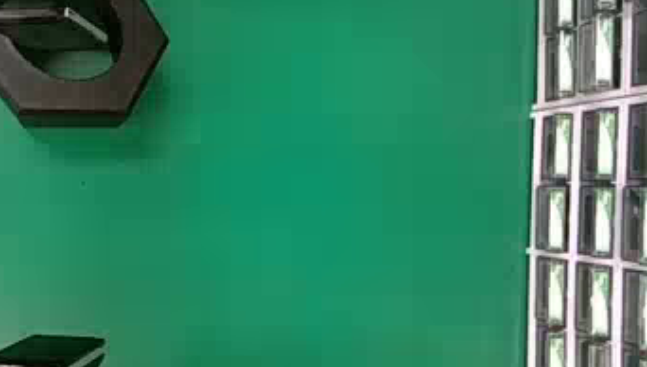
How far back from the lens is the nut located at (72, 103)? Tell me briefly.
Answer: Maybe 20.2 centimetres.
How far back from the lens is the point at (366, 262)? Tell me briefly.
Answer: Maybe 36.6 centimetres.
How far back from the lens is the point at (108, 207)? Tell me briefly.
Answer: Maybe 25.5 centimetres.
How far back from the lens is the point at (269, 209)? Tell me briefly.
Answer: Maybe 31.5 centimetres.
